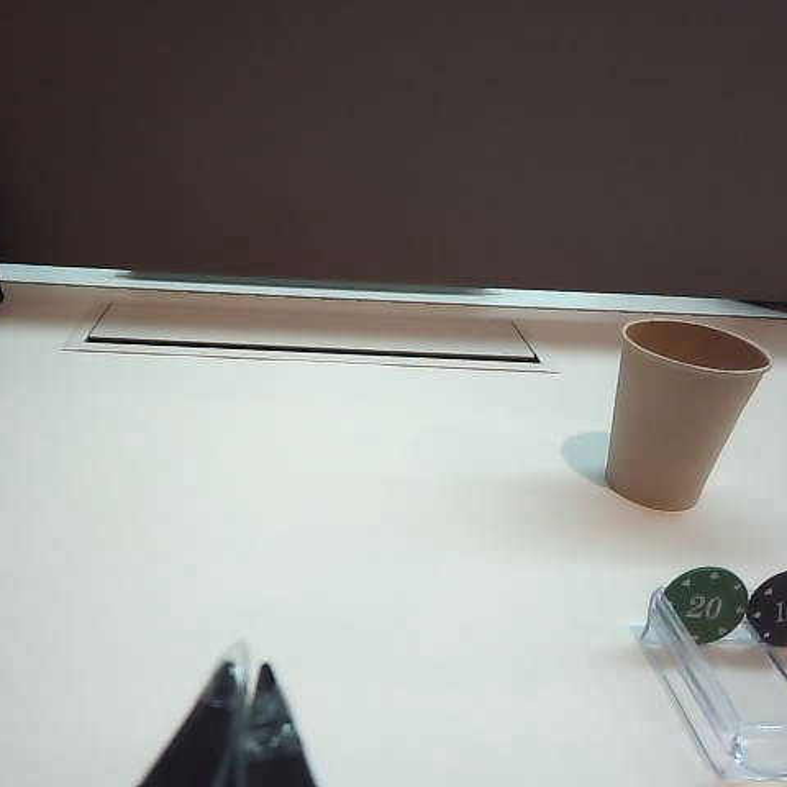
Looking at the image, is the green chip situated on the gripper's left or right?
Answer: Right
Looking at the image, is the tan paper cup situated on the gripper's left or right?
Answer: Right
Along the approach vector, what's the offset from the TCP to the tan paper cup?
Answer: Roughly 278mm
